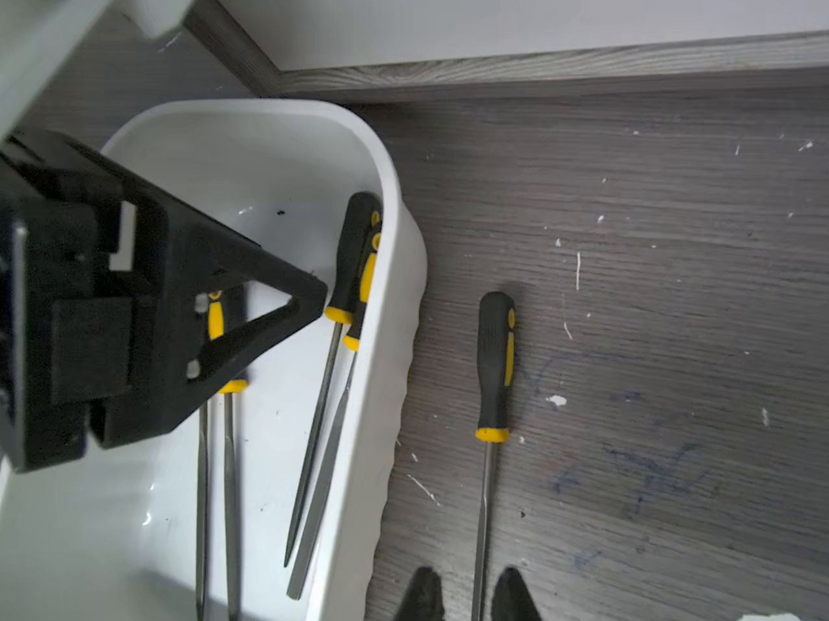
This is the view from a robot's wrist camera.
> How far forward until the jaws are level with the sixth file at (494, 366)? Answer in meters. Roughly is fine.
approx. 0.10 meters
